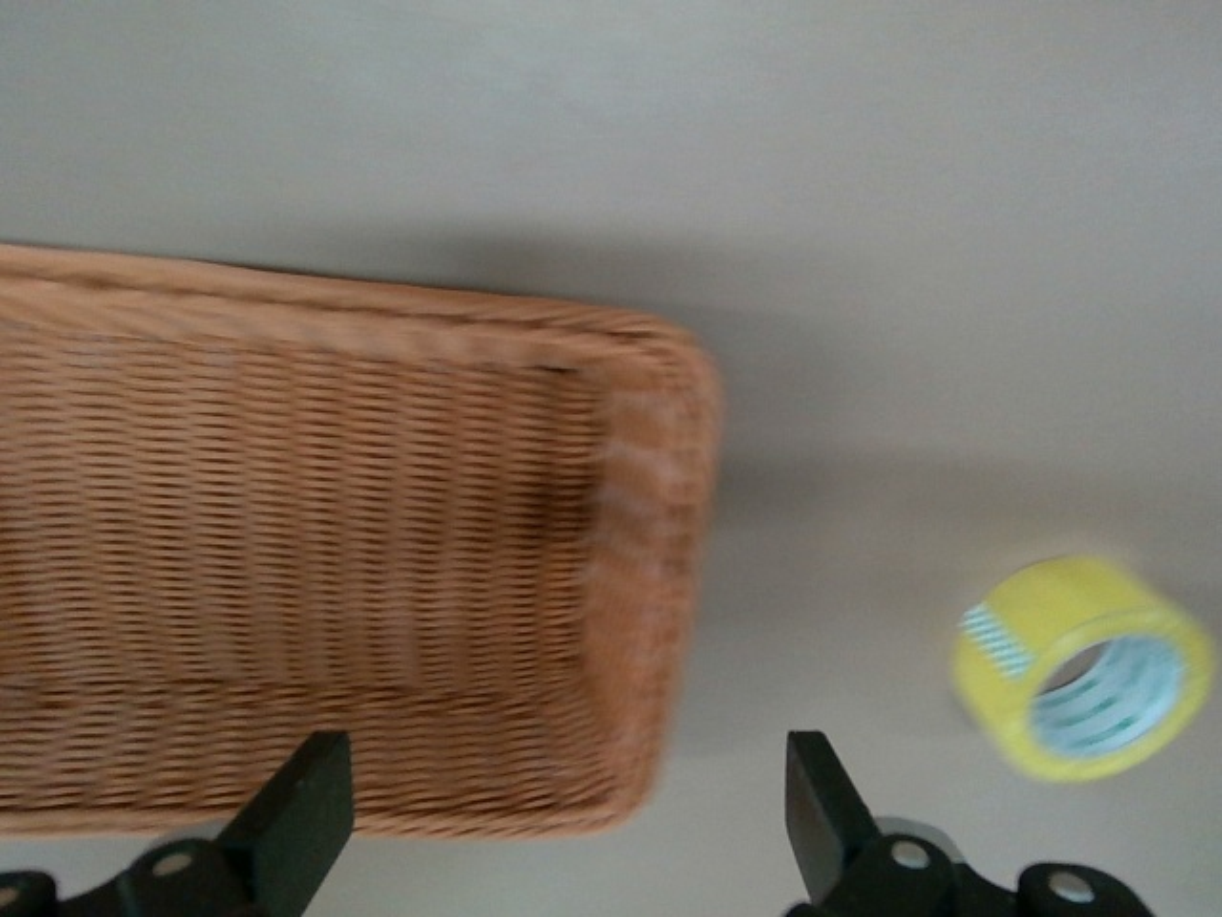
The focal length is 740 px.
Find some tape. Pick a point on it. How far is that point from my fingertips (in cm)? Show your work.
Where the fingertips would meet: pixel (570, 746), depth ≈ 16.4 cm
Tape: pixel (1066, 648), depth ≈ 34.2 cm
Forward = object depth - fingertip depth = 34.2 - 16.4 = 17.8 cm
Right of the fingertips ≈ 22.0 cm
Down from the fingertips ≈ 2.3 cm
Distance = sqrt(forward^2 + right^2 + down^2) = sqrt(17.8^2 + 22.0^2 + 2.3^2) = 28.4 cm
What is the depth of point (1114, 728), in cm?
38.6
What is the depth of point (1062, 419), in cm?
34.8
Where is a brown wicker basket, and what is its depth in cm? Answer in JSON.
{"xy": [392, 514], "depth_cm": 33.0}
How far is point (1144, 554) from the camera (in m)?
0.39
